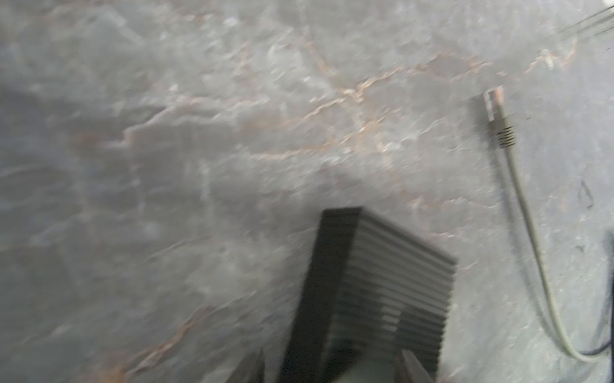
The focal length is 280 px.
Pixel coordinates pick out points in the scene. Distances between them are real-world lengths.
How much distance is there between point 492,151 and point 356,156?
13.7 centimetres

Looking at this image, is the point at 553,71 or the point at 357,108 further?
the point at 553,71

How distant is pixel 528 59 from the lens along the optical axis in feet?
0.864

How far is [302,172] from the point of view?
0.420 ft

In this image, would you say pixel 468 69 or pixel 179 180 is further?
pixel 468 69

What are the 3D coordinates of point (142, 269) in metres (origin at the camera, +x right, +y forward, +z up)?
(-0.053, 0.095, -0.024)

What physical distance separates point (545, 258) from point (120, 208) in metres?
0.320

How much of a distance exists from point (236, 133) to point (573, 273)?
356 mm

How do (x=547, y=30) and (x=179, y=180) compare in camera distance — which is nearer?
(x=179, y=180)

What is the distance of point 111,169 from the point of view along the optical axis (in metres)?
0.094

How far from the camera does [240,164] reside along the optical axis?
11.5 cm

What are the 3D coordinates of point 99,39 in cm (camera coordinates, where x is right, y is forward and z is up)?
(-6.6, 9.7, 4.5)

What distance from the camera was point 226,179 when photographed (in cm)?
11.1

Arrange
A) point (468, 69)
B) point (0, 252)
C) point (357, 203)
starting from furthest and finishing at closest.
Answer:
point (468, 69)
point (357, 203)
point (0, 252)

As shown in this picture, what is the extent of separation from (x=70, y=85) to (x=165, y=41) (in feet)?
0.107

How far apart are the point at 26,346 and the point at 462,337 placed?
0.205 metres

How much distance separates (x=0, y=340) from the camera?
78mm

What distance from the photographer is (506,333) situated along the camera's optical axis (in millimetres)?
198

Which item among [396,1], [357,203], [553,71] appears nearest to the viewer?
[357,203]

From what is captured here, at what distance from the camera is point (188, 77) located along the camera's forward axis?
109 millimetres

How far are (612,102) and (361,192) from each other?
0.527 metres

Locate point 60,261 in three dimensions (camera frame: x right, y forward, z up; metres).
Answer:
(-0.071, 0.085, -0.019)

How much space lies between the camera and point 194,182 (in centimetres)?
10.6
